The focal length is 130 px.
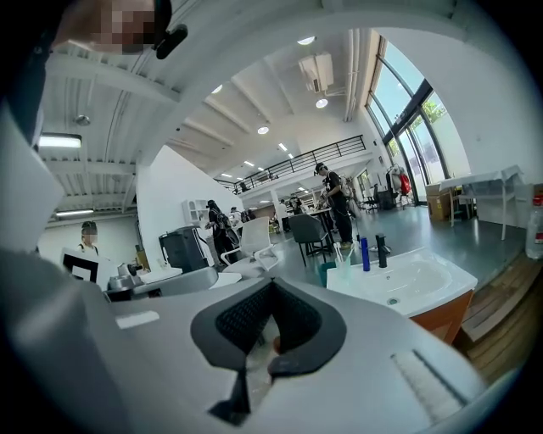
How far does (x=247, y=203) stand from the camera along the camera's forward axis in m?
7.436

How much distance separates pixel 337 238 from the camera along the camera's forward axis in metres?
2.564

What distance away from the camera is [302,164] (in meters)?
6.026

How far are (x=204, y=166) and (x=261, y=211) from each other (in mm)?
4950

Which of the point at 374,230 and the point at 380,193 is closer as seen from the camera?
the point at 374,230

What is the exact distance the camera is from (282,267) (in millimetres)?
1960

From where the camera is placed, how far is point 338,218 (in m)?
2.052

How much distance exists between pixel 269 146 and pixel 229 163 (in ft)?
8.795

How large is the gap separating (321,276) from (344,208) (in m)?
1.393

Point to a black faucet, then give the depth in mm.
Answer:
(381, 250), 485 mm

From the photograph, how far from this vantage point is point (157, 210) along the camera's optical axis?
7.382 ft

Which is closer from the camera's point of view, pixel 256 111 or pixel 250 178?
pixel 256 111

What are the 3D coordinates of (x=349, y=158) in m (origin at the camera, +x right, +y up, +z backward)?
(3.254, 2.421, -4.805)

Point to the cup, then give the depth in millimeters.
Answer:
[343, 275], 542 millimeters

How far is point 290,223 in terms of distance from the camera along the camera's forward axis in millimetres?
1665

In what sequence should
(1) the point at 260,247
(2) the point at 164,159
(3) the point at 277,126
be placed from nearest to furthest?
1. (1) the point at 260,247
2. (2) the point at 164,159
3. (3) the point at 277,126

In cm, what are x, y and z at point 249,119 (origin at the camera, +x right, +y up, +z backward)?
(-122.6, 477.8, -556.2)

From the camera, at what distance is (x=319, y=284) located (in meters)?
1.211

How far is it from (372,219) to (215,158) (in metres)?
8.955

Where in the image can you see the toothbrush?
(338, 253)

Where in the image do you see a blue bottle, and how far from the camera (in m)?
[364, 254], 0.522 m
